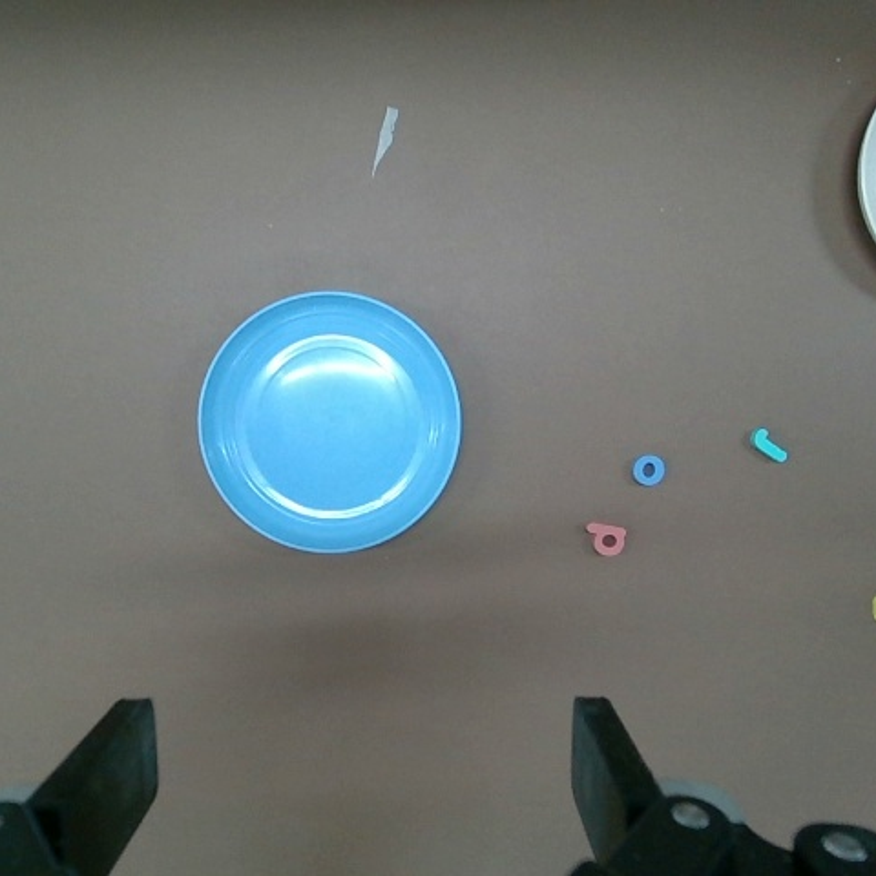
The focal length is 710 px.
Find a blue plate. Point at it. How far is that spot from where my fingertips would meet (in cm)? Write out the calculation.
Where the fingertips would meet: at (366, 713), depth ~ 16.4 cm
Blue plate: at (329, 415), depth ~ 55.1 cm
Forward = object depth - fingertip depth = 55.1 - 16.4 = 38.7 cm
Right of the fingertips ~ -5.3 cm
Down from the fingertips ~ -8.6 cm
Straight-line distance = sqrt(forward**2 + right**2 + down**2) = sqrt(38.7**2 + (-5.3)**2 + (-8.6)**2) = 40.0 cm
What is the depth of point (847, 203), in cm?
56.2
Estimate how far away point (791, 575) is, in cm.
58.1
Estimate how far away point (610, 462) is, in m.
0.569
